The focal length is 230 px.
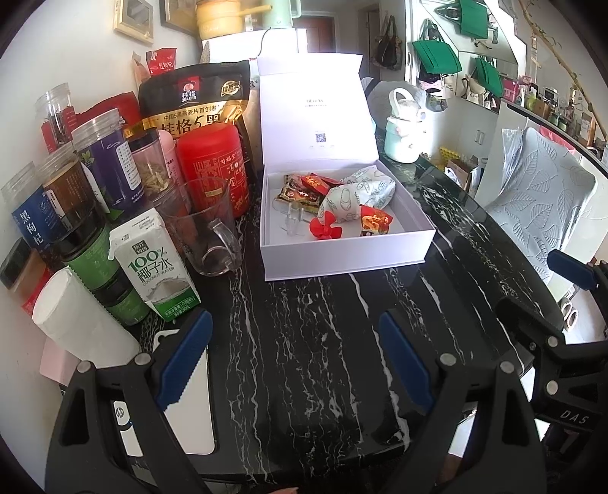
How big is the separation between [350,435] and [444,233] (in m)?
0.335

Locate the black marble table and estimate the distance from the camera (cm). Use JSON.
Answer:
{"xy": [312, 361], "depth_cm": 21.4}

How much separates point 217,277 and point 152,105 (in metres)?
0.366

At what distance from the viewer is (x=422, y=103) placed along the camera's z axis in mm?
594

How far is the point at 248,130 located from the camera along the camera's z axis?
0.411m

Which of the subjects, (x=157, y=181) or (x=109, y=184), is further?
(x=157, y=181)

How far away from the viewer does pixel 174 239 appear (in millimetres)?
255

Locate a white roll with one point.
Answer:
(82, 319)

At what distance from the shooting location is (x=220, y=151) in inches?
11.95

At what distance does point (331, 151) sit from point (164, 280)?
1.169ft

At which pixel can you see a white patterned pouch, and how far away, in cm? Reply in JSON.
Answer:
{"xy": [357, 194], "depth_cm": 31.5}

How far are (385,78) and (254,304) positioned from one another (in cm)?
273.9

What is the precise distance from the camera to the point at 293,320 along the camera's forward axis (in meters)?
0.250

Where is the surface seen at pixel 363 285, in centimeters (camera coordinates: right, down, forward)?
(8.3, 5.1, 28.0)

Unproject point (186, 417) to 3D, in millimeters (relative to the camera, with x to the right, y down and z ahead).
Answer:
(-106, 167, 160)

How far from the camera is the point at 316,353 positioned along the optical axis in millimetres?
220

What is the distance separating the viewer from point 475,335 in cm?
20.6

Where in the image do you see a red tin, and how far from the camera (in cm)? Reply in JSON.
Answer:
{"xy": [213, 167], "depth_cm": 31.1}

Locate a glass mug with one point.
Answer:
(207, 232)

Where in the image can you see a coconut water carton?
(152, 266)

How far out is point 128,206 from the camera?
0.199 metres

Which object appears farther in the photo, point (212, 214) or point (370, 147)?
point (370, 147)

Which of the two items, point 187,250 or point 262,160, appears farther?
point 262,160
